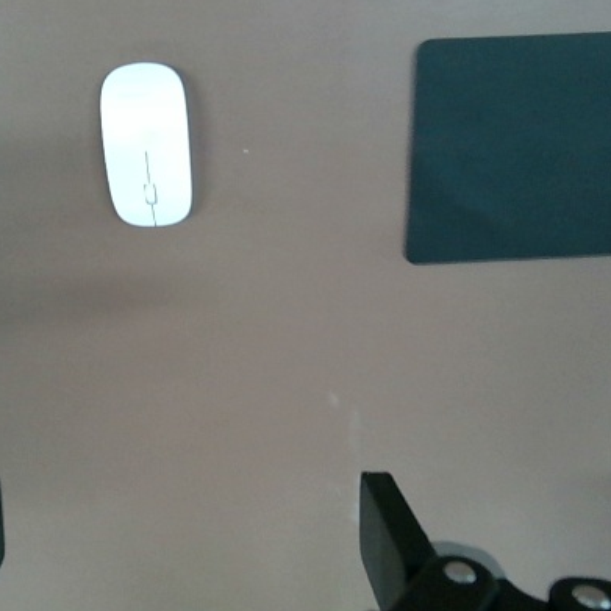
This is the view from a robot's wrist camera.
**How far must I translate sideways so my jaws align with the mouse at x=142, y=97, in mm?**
44 millimetres left.

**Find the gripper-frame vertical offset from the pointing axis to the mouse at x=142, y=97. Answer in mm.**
148 millimetres up.

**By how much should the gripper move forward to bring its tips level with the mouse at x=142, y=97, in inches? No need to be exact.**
10 inches.

